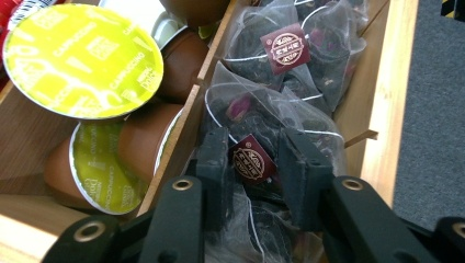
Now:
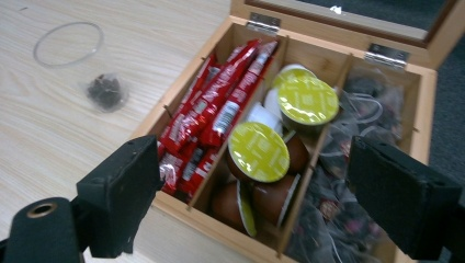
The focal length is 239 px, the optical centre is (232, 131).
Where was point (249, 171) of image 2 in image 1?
[55, 100]
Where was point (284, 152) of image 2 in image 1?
[155, 62]
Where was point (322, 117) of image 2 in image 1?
out of view
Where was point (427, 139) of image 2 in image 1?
[410, 11]
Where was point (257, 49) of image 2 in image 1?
out of view
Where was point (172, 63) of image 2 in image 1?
out of view
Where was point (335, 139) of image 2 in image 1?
[253, 33]
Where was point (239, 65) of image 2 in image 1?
out of view
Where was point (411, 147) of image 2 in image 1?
[384, 27]
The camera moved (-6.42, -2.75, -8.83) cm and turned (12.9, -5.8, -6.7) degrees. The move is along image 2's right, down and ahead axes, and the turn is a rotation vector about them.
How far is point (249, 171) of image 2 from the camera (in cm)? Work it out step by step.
In image 1: (55, 100)
Lens distortion: small
With the camera's turn undone = (55, 100) rotated by (-12.9, 5.8, 6.7) degrees = (93, 137)
Shift in x = 93 - 249 = -156 px
Pixels from centre = 93 - 232 = -139 px
Depth = (focal length * move right - pixels from centre * move ahead) / shift = (239 * (-6.42) - (-139) * (-8.83)) / (-156) = (-1534.38 - 1227.37) / (-156) = -2761.75 / (-156) = 17.7 cm
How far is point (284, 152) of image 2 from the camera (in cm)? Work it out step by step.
In image 1: (155, 62)
Lens distortion: small
With the camera's turn undone = (155, 62) rotated by (-12.9, 5.8, 6.7) degrees = (188, 112)
Shift in x = 188 - 284 = -96 px
Pixels from centre = 188 - 232 = -44 px
Depth = (focal length * move right - pixels from centre * move ahead) / shift = (239 * (-6.42) - (-44) * (-8.83)) / (-96) = (-1534.38 - 388.52) / (-96) = -1922.9 / (-96) = 20.0 cm
